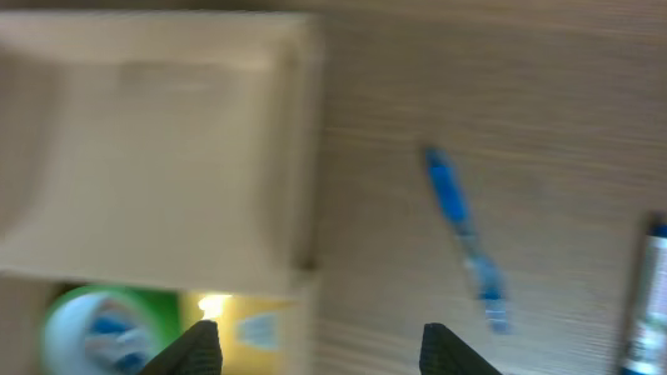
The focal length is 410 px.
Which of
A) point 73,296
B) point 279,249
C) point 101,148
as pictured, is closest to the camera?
point 279,249

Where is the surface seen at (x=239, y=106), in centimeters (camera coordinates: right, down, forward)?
(-5.4, -4.6, 23.1)

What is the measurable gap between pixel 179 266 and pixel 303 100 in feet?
0.366

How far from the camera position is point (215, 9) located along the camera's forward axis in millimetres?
318

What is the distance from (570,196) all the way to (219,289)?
0.247m

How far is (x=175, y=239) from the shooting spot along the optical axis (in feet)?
0.721

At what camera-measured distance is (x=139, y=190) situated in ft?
0.745

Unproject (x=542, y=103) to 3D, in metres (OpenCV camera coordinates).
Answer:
(0.150, -0.061, 0.295)

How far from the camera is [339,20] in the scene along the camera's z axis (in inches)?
12.17

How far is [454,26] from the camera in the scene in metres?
0.301

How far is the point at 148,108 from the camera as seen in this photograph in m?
0.236

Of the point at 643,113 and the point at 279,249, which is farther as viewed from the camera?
the point at 643,113

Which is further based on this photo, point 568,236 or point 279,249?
point 568,236

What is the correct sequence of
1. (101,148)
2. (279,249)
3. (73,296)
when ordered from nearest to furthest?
(279,249) < (101,148) < (73,296)

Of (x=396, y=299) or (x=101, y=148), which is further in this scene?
(x=396, y=299)

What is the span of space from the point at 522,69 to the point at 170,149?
0.248 m

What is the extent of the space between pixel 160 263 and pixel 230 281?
1.63 inches

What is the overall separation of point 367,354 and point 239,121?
0.196m

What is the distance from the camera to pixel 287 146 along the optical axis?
220 millimetres

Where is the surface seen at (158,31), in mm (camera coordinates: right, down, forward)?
(-95, -84, 216)

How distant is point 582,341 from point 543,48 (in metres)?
0.212

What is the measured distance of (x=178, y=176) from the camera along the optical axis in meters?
0.226

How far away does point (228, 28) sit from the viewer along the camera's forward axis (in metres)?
0.210
